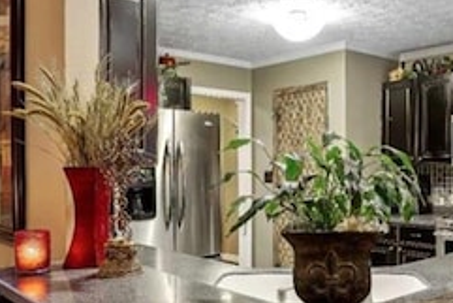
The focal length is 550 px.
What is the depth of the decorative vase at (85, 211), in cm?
189.6
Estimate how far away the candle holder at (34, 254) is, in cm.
185.3
